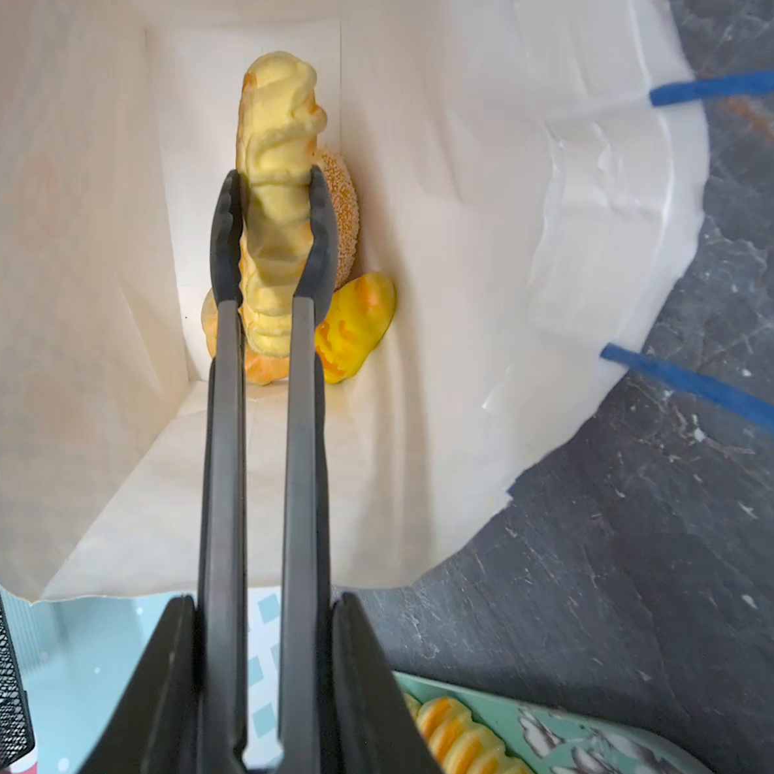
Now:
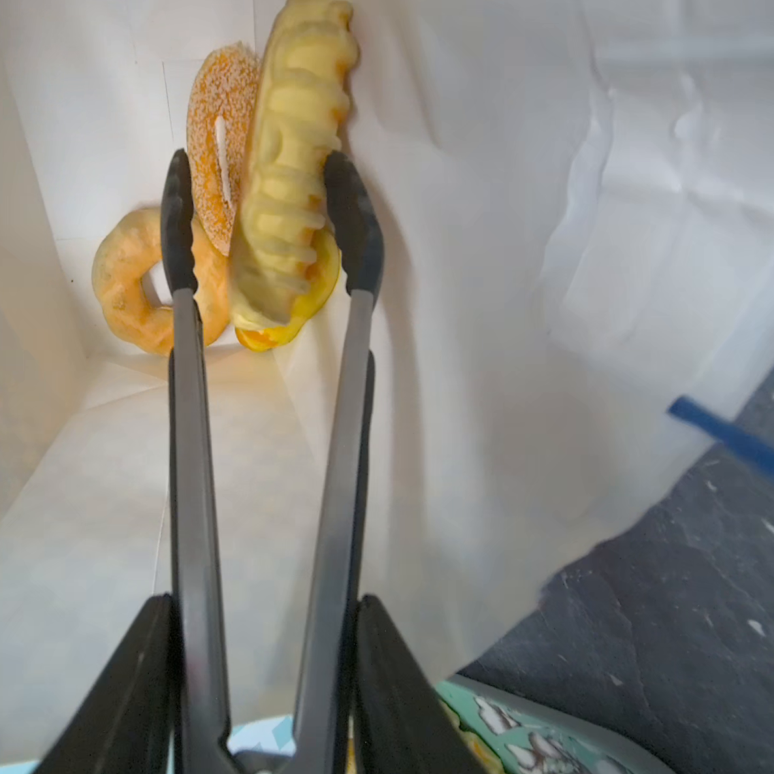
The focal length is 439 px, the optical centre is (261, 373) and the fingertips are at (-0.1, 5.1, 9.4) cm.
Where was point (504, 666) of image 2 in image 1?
[546, 680]
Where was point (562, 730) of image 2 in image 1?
[601, 739]
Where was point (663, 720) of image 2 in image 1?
[690, 711]
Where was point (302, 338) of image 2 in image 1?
[364, 370]
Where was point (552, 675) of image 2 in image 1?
[589, 681]
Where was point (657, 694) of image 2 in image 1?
[681, 684]
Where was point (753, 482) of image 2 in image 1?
[728, 471]
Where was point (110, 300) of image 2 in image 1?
[211, 332]
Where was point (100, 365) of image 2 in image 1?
[199, 386]
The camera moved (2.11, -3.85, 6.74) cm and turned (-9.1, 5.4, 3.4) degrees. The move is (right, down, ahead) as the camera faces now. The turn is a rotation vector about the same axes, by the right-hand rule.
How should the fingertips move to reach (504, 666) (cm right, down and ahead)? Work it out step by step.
Same point in image 1: (546, 680)
Lens distortion: small
Corrected for the turn = (546, 680) rotated by (9.1, -5.4, -3.4) degrees = (483, 560)
Parallax in y = 560 - 666 = -106 px
Pixels from centre = 560 - 373 = 187 px
Depth = (focal length × move down - pixels from centre × move ahead) / parallax = (439 × (-3.85) - 187 × 6.74) / (-106) = (-1690.15 - 1260.38) / (-106) = -2950.53 / (-106) = 27.8 cm
Right of the camera ≈ 15.4 cm
Down from the camera ≈ 17.4 cm
Offset = (right, down, depth) - fingertips = (15.4, 17.4, 27.8) - (-0.1, 5.1, 9.4) = (15.5, 12.3, 18.4) cm
Would the fingertips close on that exact spot? no
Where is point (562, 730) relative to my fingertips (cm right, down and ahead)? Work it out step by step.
Same point in image 1: (601, 739)
Lens distortion: small
Corrected for the turn = (601, 739) rotated by (9.1, -5.4, -3.4) degrees = (525, 601)
Parallax in y = 601 - 730 = -129 px
Pixels from centre = 601 - 373 = 228 px
Depth = (focal length × move down - pixels from centre × move ahead) / parallax = (439 × (-3.85) - 228 × 6.74) / (-129) = (-1690.15 - 1536.72) / (-129) = -3226.87 / (-129) = 25.0 cm
Right of the camera ≈ 17.1 cm
Down from the camera ≈ 19.1 cm
Offset = (right, down, depth) - fingertips = (17.1, 19.1, 25.0) - (-0.1, 5.1, 9.4) = (17.2, 14.0, 15.6) cm
Would the fingertips close on that exact spot? no
